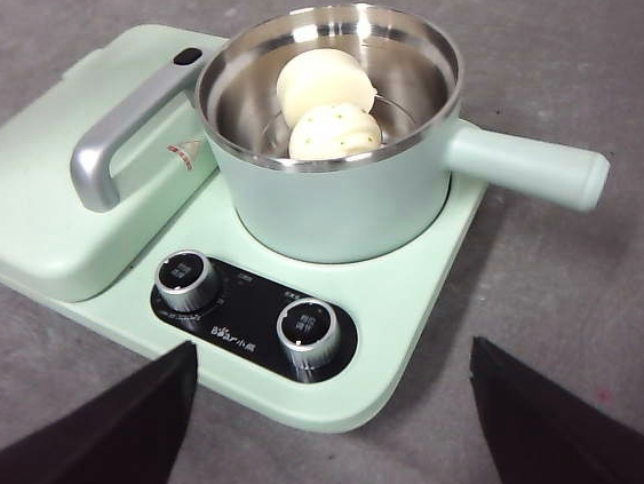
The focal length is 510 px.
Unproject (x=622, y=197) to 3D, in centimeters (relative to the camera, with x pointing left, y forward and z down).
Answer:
(-23.2, 39.4, -3.4)

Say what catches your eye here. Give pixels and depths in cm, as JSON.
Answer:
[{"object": "smooth bun", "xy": [320, 78], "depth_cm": 33.0}, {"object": "small steamer", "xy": [344, 196], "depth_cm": 27.3}, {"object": "straight side handle", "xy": [527, 165], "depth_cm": 26.9}]

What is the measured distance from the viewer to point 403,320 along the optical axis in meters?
0.290

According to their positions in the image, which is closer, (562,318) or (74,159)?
(74,159)

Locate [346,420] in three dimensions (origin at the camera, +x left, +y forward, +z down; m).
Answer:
(-0.012, 0.260, 0.089)

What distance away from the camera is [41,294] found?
12.99 inches

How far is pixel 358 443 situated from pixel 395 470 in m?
0.025

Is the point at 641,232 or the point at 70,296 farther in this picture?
the point at 641,232

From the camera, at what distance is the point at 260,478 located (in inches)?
11.81

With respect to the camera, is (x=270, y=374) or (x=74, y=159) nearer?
(x=270, y=374)

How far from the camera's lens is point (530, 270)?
0.364 meters

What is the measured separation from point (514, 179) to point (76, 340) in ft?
1.027

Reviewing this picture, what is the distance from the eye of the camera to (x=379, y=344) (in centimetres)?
28.2

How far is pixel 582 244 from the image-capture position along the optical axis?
1.221ft

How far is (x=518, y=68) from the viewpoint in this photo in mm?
511

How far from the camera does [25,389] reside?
0.354 m

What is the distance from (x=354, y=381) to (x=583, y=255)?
0.205 meters

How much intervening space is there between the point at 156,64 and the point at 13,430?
29.0 centimetres
